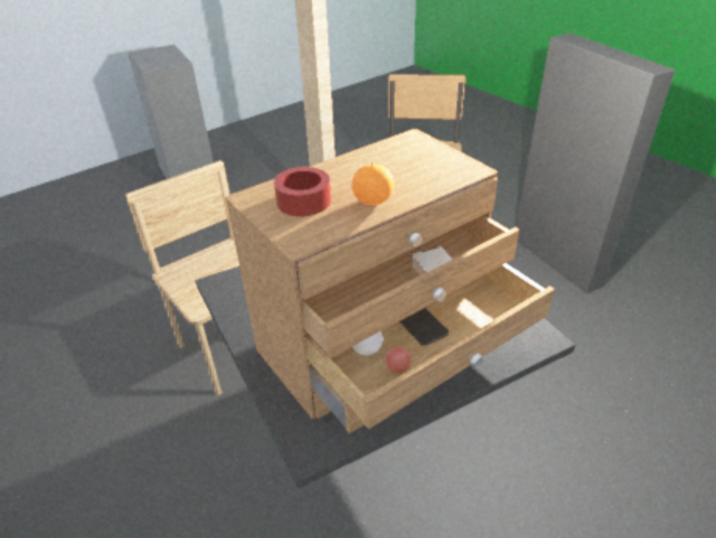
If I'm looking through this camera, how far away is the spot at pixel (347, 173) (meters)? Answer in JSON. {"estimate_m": 1.22}
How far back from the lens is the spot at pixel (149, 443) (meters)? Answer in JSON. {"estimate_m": 2.32}
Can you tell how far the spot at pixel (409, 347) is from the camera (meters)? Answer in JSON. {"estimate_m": 1.17}
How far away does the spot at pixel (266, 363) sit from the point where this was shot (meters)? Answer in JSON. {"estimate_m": 1.39}
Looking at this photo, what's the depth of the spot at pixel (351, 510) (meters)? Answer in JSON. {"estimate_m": 2.07}
